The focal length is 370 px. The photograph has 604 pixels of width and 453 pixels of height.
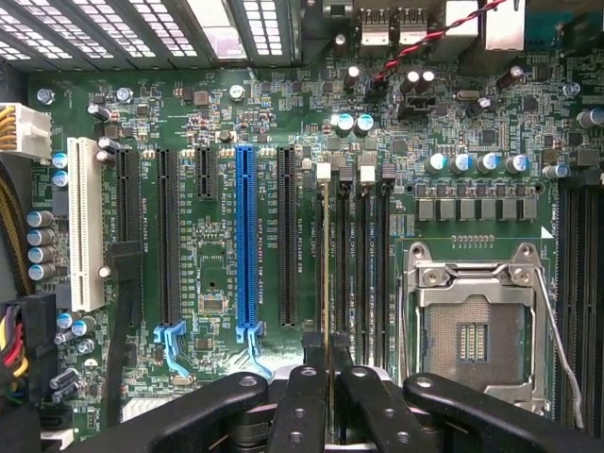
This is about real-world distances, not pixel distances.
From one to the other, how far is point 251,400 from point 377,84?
14.5 centimetres

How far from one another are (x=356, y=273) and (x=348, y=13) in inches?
4.82

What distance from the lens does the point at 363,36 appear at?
0.173 meters

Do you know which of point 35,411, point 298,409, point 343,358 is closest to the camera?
point 298,409

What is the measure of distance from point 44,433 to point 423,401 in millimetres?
204

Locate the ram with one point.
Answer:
(326,274)

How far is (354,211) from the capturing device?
0.190 m

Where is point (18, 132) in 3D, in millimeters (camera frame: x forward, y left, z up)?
(170, 131, 46)

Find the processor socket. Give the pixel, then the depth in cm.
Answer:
(472, 326), 19.1 cm

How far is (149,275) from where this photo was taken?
195mm

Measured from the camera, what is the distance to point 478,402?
0.296 ft

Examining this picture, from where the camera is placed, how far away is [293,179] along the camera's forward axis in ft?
0.605

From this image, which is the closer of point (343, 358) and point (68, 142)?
point (343, 358)

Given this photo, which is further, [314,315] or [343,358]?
[314,315]

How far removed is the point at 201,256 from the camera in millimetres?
194

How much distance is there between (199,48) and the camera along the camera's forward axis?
0.171m

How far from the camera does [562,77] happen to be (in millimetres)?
189

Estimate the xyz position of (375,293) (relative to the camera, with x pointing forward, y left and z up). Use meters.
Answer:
(0.191, -0.038, -0.032)

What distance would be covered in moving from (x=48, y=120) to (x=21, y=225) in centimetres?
5.6
